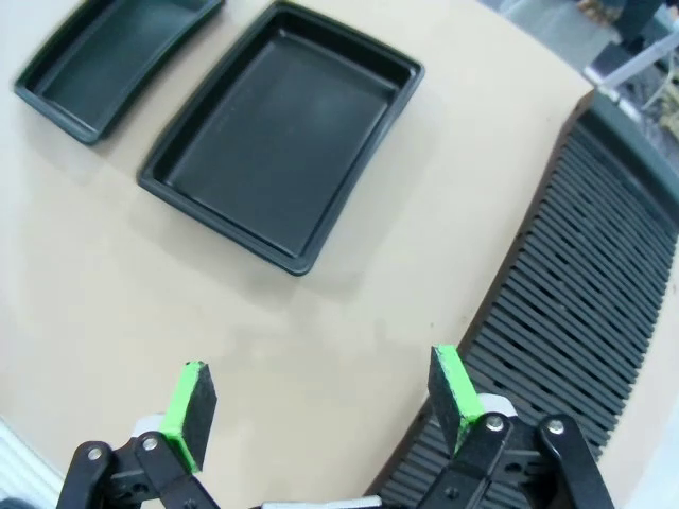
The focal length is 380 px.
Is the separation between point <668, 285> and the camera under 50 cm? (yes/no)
yes
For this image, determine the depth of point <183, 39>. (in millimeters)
256 mm
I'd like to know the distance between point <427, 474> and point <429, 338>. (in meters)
0.100 m
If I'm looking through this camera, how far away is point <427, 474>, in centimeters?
23.9 cm
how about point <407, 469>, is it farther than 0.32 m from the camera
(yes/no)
no
